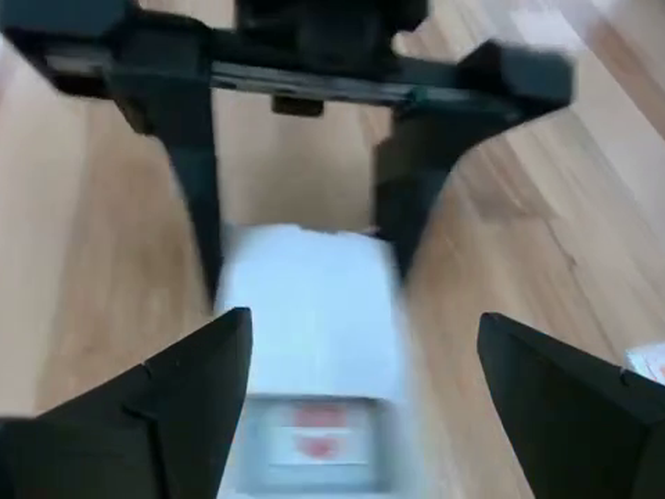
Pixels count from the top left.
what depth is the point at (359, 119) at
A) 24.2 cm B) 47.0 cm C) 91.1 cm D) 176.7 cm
A) 24.2 cm
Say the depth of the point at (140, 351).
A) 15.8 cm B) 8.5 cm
A) 15.8 cm
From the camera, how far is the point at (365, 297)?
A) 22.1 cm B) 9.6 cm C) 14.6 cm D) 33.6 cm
C) 14.6 cm
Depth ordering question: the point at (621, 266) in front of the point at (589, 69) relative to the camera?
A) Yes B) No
A) Yes
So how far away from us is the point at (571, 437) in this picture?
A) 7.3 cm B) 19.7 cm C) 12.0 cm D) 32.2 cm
A) 7.3 cm
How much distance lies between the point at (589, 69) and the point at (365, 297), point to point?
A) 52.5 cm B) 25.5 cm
B) 25.5 cm
